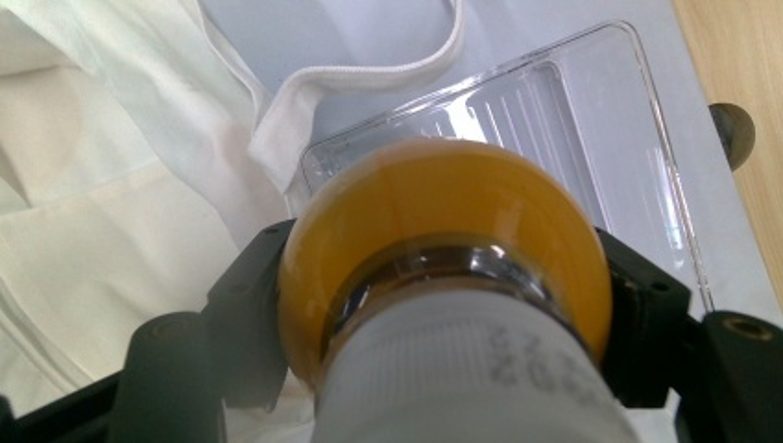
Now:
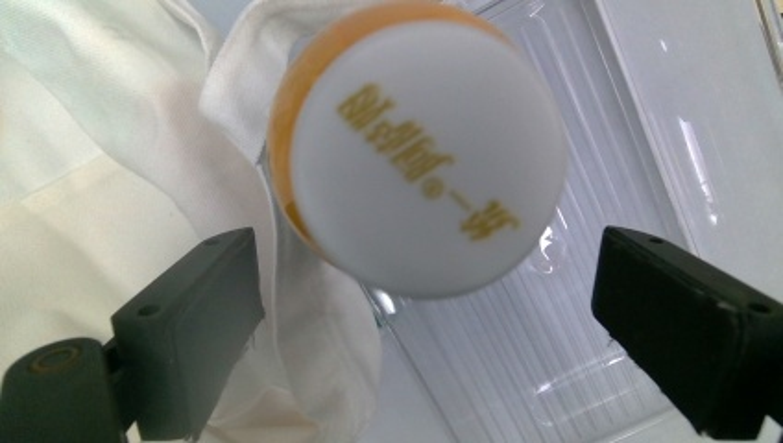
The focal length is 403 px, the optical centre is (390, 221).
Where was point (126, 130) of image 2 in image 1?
[188, 155]
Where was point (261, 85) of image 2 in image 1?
[293, 138]
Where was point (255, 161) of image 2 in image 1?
[283, 192]
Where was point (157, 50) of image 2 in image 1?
[218, 99]
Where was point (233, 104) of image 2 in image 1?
[272, 151]
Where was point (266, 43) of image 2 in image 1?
[299, 103]
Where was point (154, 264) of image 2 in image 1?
[186, 254]
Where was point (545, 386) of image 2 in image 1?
hidden
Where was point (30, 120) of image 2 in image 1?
[103, 129]
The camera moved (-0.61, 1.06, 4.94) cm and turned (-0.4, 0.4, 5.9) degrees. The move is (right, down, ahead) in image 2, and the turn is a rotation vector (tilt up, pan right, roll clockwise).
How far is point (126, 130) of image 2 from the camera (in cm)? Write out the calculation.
Same point in image 1: (188, 155)
Lens distortion: small
Without the rotation = (188, 155) rotated by (0.4, -0.4, -5.9) degrees = (178, 173)
Parallax in x = 178 − 126 = 52 px
Pixels from centre = 178 − 390 = -212 px
Depth = (focal length × move right − pixels from centre × move ahead) ÷ parallax = (403 × (-0.61) − (-212) × 4.94) ÷ 52 = (-245.83 − (-1047.28)) ÷ 52 = 801.45 ÷ 52 = 15.4 cm
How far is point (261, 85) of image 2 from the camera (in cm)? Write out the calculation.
Same point in image 1: (293, 138)
Lens distortion: small
Without the rotation = (293, 138) rotated by (0.4, -0.4, -5.9) degrees = (282, 146)
Parallax in y = 146 − 85 = 61 px
Pixels from centre = 146 − 221 = -75 px
Depth = (focal length × move down − pixels from centre × move ahead) ÷ parallax = (403 × 1.06 − (-75) × 4.94) ÷ 61 = (427.18 − (-370.5)) ÷ 61 = 797.68 ÷ 61 = 13.1 cm
